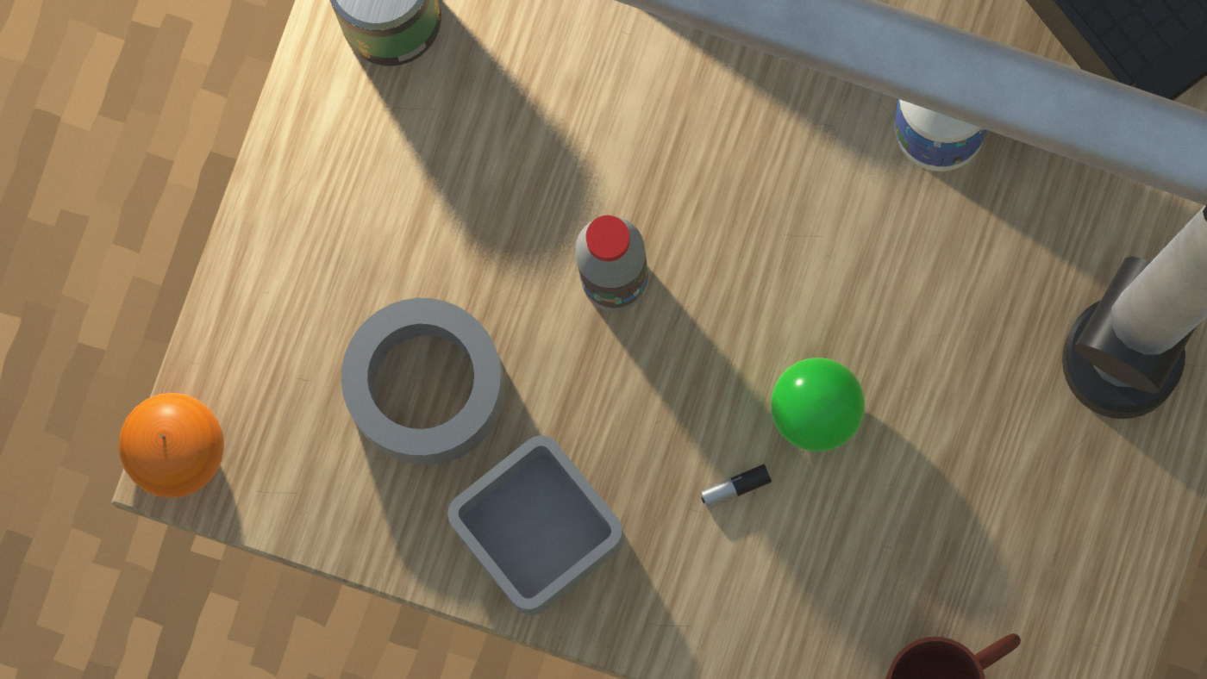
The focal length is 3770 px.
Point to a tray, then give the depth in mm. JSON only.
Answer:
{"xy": [536, 525], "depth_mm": 2697}

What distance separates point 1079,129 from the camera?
208.0 cm

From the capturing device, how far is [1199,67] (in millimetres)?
2729

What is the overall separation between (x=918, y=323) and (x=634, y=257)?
0.772 ft

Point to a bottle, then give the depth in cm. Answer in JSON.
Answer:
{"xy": [612, 263], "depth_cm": 259.9}

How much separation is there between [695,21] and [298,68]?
66.1 cm

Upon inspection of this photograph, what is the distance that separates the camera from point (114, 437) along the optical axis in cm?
342.6

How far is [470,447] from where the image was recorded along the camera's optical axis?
269.9 centimetres

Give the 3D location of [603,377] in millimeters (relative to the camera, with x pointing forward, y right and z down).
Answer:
(2717, 0, 28)

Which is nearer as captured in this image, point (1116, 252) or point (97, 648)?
point (1116, 252)

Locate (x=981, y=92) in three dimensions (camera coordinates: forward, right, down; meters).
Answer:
(2.098, 0.210, -0.138)

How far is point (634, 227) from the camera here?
2.627 m

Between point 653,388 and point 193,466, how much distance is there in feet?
1.098

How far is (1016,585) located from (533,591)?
344 millimetres

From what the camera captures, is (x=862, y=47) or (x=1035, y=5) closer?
(x=862, y=47)

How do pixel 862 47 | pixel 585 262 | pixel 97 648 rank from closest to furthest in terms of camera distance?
pixel 862 47 < pixel 585 262 < pixel 97 648

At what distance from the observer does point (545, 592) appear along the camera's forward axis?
8.689 ft

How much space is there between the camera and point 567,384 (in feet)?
8.914

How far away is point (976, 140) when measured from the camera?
267.3 centimetres
